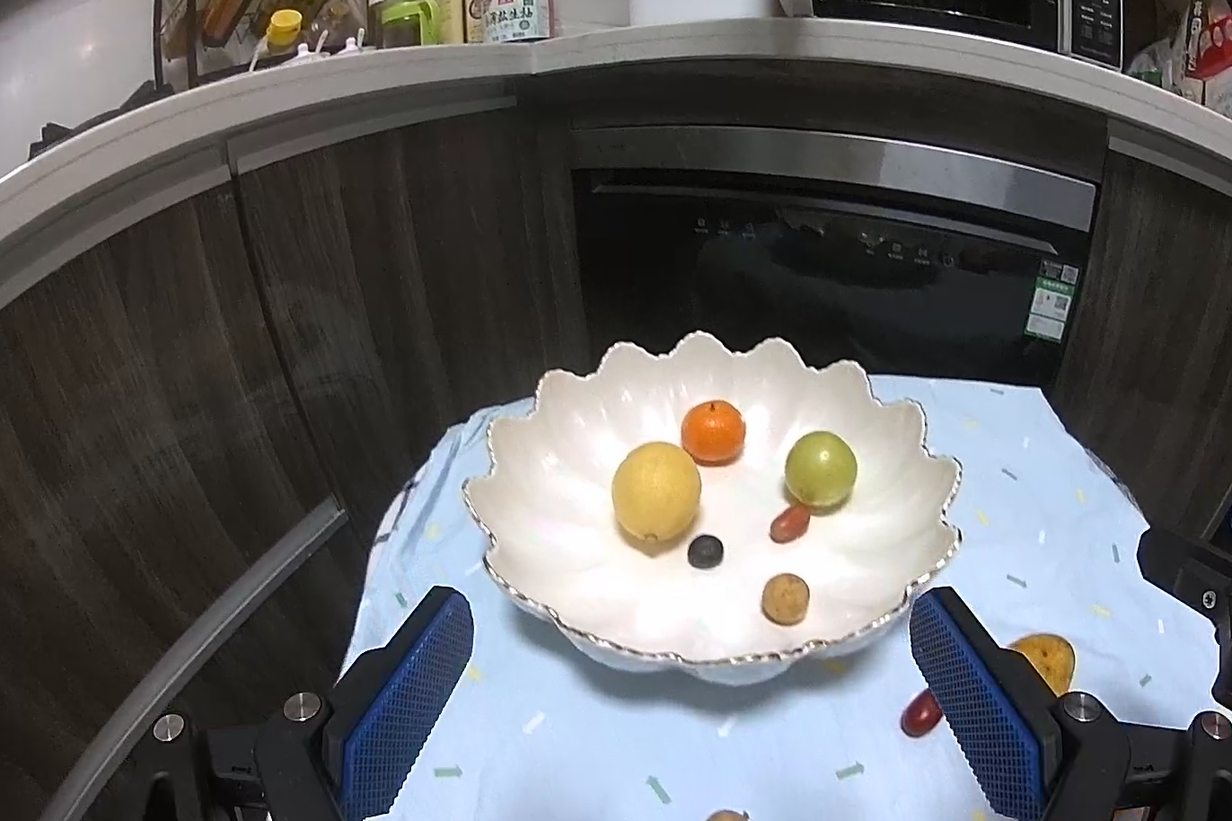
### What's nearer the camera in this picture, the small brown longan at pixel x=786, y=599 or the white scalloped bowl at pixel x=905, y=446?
That's the small brown longan.

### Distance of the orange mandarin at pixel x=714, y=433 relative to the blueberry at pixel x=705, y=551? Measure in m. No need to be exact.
Looks like 0.10 metres.

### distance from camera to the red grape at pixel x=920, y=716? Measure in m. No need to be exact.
Approximately 0.23 metres.

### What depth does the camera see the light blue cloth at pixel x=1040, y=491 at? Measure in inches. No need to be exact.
14 inches from the camera.

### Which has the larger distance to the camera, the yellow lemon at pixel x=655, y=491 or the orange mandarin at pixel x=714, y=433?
Farther: the orange mandarin

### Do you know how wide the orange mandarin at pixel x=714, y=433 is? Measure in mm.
Close to 45 millimetres.

